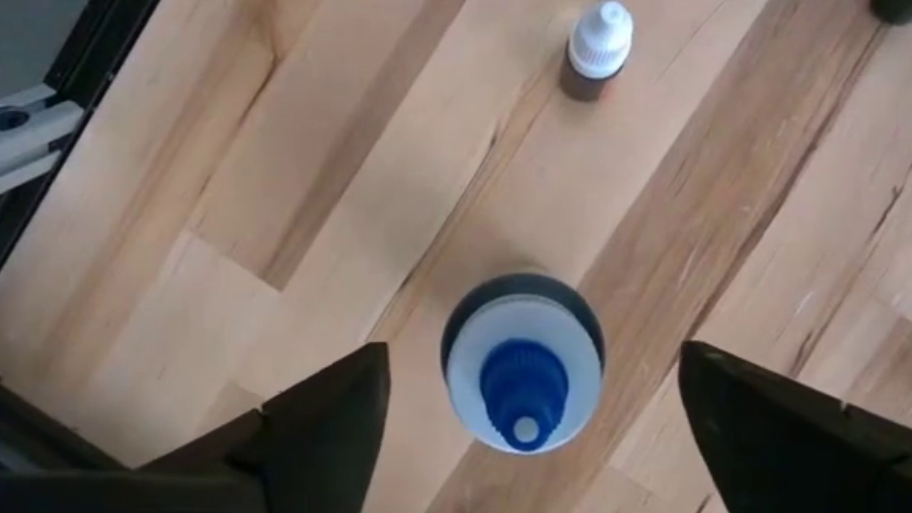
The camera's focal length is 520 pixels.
Q1. If you crop this photo a little at a time from the top edge, which of the bottle at (521, 334) or the white cap at (602, 34) gets cut off first?
A1. the white cap

Q2. Pulling the white cap at (602, 34) toward the side edge of the photo it's farthest from: left or right?
A2. left

Q3. Turn the image a quarter turn counterclockwise. Which of the bottle at (521, 334) or the white cap at (602, 34) would then be further right?
A3. the bottle

